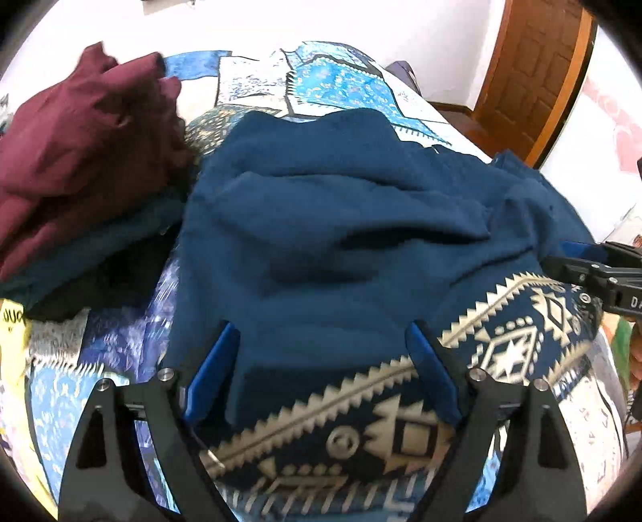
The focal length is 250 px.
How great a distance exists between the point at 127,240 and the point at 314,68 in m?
0.433

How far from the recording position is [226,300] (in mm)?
113

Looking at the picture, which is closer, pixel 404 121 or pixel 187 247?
pixel 187 247

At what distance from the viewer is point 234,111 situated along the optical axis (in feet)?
0.863

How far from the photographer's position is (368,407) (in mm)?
88

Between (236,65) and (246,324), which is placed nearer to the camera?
(246,324)

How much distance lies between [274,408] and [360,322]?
55 millimetres

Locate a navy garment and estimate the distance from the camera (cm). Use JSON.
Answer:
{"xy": [321, 224], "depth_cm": 11.0}

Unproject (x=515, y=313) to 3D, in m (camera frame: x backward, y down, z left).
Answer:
(-0.102, 0.030, -0.105)

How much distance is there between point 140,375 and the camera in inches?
5.39

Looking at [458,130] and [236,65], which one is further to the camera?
[458,130]

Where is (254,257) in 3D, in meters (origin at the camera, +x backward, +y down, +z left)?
(-0.116, -0.001, 0.033)

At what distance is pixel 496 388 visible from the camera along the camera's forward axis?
2.28 inches

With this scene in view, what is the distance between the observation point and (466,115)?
160.7 centimetres

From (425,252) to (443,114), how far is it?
2.013 metres

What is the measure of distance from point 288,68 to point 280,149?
455mm

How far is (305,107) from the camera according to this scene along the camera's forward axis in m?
0.247

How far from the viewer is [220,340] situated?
8.7 centimetres

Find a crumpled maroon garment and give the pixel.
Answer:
(80, 136)
